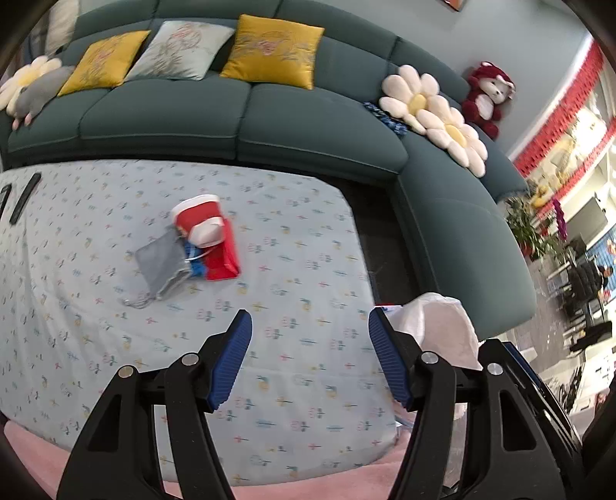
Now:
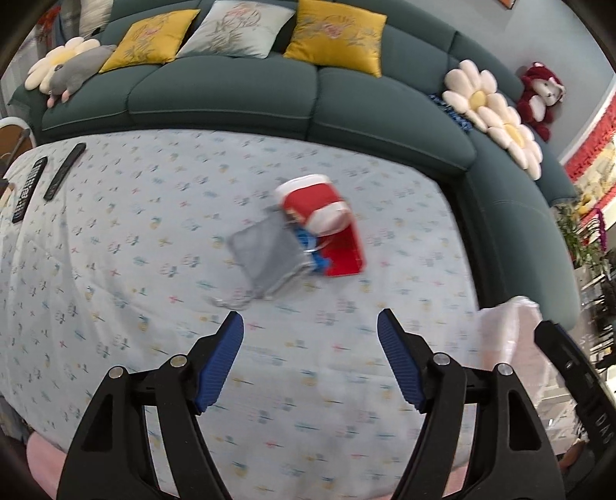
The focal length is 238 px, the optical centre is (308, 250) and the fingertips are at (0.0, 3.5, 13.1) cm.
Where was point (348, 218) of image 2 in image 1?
[222, 230]
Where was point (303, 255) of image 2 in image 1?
[183, 263]
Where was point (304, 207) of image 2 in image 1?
[188, 223]
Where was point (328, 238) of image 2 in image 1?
[210, 248]
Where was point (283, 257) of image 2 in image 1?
[170, 266]
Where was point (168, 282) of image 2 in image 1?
[94, 288]
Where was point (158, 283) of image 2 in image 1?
[88, 289]
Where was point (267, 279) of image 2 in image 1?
[158, 283]
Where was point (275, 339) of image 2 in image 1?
[164, 331]
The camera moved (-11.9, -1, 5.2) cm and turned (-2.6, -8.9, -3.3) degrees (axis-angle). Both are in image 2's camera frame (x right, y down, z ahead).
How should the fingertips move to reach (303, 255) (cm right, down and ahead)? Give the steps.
In image 1: (183, 263)
Lens distortion: too large to triangulate
Depth ~ 26.5 cm
Right of the camera = (x - centre x) * depth / focal length = (303 - 308) * 26.5 / 238 = -0.6 cm
Down from the camera = (y - centre y) * depth / focal length = (255 - 250) * 26.5 / 238 = 0.6 cm
From the fingertips = (right, down, depth) - fingertips = (-0.6, 0.6, 26.5) - (0.0, 3.5, 13.1) = (-0.6, -2.9, 13.4) cm
Is that point where the fingertips would close? no
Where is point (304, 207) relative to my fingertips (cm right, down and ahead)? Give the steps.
In image 1: (188, 223)
Lens distortion: too large to triangulate
Depth ~ 28.9 cm
Right of the camera = (x - centre x) * depth / focal length = (304 - 308) * 28.9 / 238 = -0.5 cm
Down from the camera = (y - centre y) * depth / focal length = (207 - 250) * 28.9 / 238 = -5.2 cm
From the fingertips = (right, down, depth) - fingertips = (-0.5, -5.2, 28.9) - (0.0, 3.5, 13.1) = (-0.5, -8.7, 15.8) cm
Is that point where the fingertips would close? no
